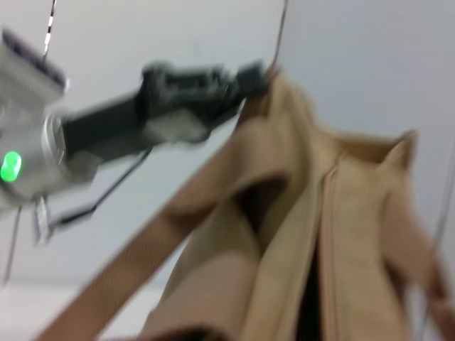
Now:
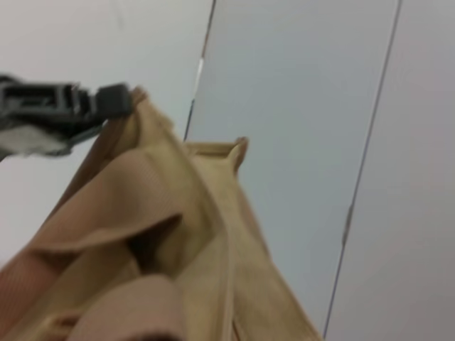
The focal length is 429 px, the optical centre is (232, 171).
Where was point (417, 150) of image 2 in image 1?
out of view
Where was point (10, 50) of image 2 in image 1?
[103, 73]
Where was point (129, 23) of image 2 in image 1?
[207, 42]
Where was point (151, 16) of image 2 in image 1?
[227, 33]
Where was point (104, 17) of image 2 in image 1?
[184, 37]
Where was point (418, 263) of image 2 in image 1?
out of view
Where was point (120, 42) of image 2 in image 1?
[199, 60]
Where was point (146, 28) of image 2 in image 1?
[223, 45]
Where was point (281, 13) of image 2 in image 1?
[359, 20]
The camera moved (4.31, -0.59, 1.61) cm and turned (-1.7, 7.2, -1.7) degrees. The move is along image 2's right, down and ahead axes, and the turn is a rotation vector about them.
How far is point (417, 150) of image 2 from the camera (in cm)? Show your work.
In image 1: out of view, so can't triangulate
Depth by eye ≈ 48.2 cm
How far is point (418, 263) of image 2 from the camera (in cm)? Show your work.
In image 1: out of view, so can't triangulate
Depth by eye ≈ 47.4 cm
